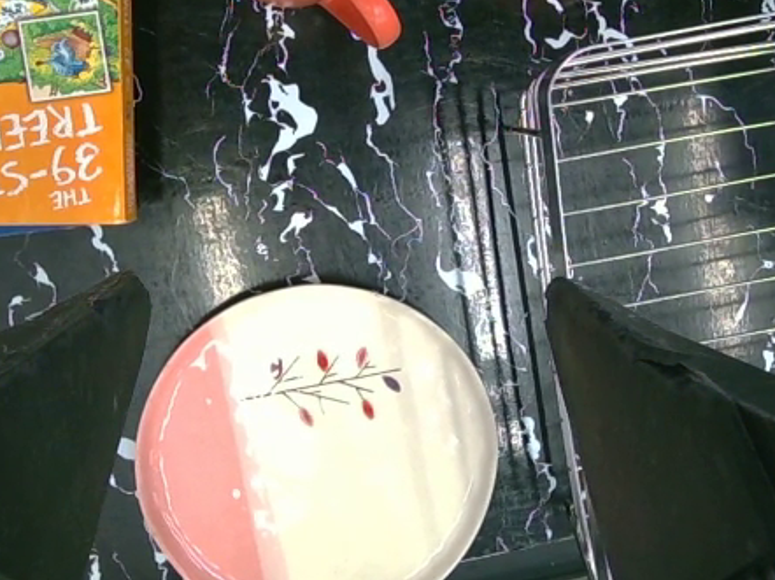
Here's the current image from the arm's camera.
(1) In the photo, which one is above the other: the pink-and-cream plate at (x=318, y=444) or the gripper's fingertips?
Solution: the gripper's fingertips
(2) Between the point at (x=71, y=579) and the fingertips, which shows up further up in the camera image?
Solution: the fingertips
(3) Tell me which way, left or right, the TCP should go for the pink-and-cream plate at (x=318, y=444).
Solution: left
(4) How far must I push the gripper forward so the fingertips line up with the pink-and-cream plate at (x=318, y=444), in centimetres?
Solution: 6.7 cm
